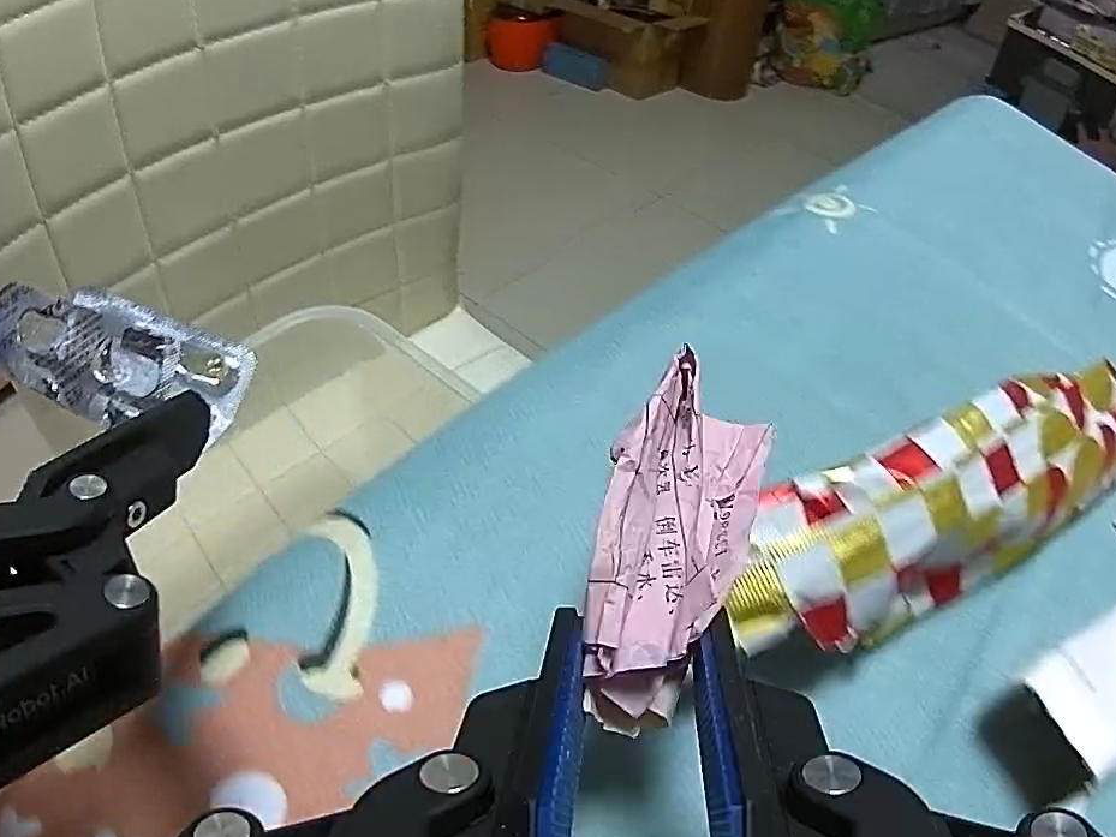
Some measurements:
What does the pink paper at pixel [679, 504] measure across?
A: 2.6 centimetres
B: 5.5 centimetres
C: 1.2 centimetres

A

